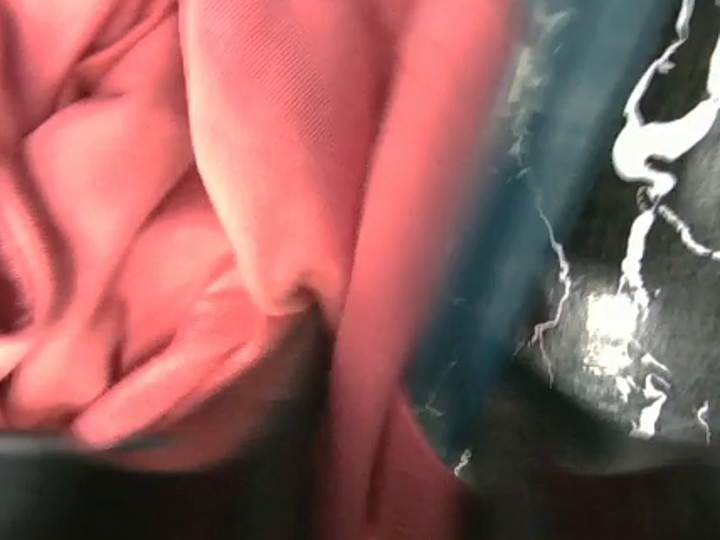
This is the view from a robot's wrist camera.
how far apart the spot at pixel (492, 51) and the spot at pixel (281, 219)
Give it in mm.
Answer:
approx. 58 millimetres
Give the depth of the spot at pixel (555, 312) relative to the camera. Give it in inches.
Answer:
approx. 7.0 inches
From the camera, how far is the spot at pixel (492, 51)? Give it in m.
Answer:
approx. 0.138 metres
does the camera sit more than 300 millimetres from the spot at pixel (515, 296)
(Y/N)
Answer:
N
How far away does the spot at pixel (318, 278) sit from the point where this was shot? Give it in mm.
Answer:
approx. 134 millimetres
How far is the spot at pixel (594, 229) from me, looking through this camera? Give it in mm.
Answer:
approx. 166 millimetres
